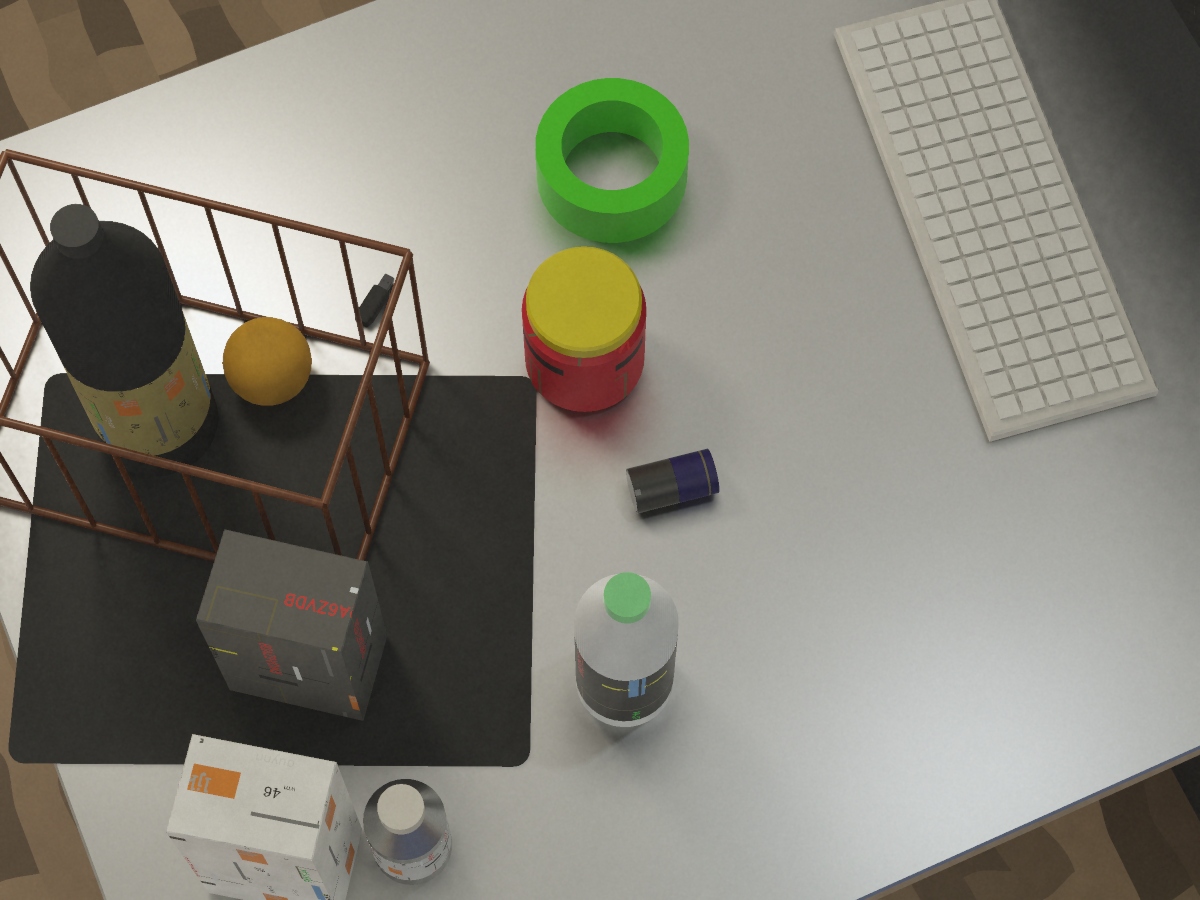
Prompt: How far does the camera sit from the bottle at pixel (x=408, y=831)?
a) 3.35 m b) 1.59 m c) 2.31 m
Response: b

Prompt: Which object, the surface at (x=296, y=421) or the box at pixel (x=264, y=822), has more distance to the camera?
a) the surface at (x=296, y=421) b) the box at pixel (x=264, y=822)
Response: a

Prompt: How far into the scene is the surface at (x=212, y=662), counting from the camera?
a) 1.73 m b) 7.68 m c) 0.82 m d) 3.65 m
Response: a

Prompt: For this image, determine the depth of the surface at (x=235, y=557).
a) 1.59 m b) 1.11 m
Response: a

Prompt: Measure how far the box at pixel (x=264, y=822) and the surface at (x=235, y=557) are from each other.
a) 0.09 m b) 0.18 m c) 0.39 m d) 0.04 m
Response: b

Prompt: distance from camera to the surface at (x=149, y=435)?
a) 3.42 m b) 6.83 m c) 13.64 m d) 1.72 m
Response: d

